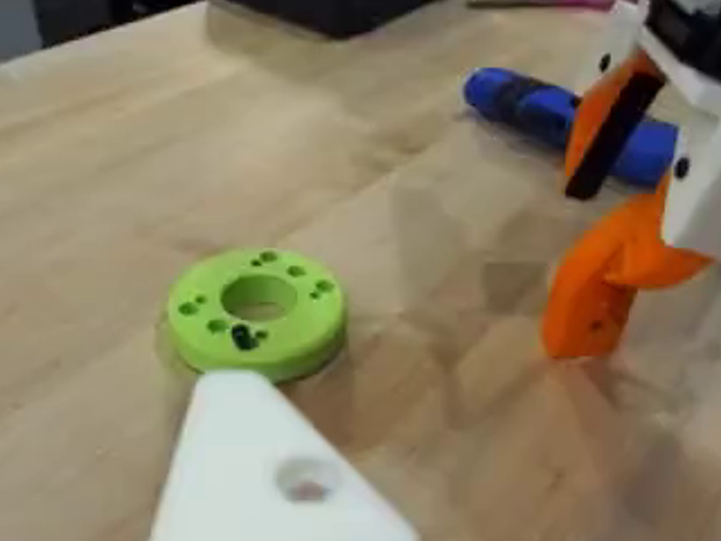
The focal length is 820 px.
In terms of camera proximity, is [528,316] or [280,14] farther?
[280,14]

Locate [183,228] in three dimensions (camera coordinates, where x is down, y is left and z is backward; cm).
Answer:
(-2.5, 10.4, -49.6)

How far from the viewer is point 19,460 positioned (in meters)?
0.353

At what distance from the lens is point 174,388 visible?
0.391 meters

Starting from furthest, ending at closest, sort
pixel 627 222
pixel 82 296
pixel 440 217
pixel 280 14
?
1. pixel 280 14
2. pixel 440 217
3. pixel 82 296
4. pixel 627 222

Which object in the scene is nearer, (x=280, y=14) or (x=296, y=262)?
(x=296, y=262)

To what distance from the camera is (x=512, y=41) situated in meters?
0.776

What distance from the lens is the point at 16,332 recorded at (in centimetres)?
41.7

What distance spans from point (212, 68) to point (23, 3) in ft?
3.272

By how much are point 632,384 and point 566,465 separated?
7.2 cm

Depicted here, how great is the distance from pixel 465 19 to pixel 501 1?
0.198 ft

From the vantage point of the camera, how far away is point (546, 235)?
0.517 meters

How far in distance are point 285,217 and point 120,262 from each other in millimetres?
102

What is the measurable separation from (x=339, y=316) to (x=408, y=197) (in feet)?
0.514

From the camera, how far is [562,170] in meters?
0.585

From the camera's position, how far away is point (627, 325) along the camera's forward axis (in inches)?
17.68

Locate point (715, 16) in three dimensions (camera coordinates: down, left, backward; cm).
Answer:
(-9.9, -13.8, -31.3)

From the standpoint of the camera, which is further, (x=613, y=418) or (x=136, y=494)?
(x=613, y=418)

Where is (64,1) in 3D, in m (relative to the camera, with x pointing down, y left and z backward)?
(-0.916, 1.003, -2.886)

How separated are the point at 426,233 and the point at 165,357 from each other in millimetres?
183

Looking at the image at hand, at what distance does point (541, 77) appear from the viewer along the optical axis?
71.5 centimetres

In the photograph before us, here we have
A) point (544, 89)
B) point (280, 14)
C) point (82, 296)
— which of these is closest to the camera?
point (82, 296)

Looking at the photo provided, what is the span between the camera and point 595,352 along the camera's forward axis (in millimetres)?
424
